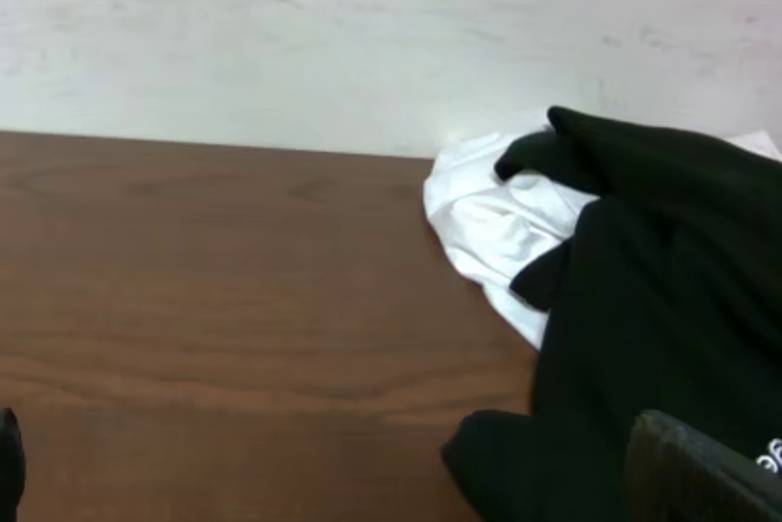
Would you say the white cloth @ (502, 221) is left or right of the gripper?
right
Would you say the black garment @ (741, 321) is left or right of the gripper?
right
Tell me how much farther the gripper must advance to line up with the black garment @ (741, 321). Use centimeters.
roughly 19.6 centimeters
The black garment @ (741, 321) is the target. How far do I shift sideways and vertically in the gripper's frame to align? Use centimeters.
right: 21.4 centimeters, down: 9.9 centimeters
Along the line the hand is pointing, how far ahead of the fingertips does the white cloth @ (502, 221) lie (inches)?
roughly 13.7 inches
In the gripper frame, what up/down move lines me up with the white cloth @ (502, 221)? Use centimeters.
down: 11.0 centimeters
